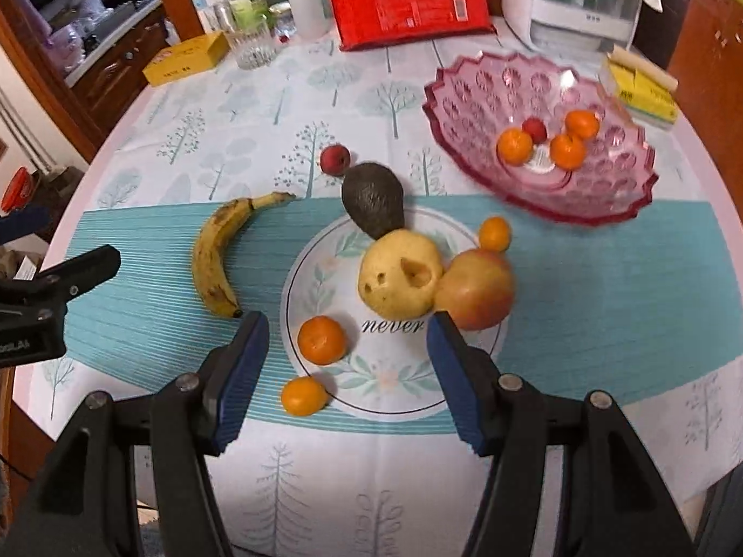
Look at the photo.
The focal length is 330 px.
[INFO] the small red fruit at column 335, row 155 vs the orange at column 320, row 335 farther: small red fruit
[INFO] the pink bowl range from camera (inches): 14.5
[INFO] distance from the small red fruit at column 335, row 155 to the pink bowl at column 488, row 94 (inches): 8.4
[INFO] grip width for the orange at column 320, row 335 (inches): 1.5
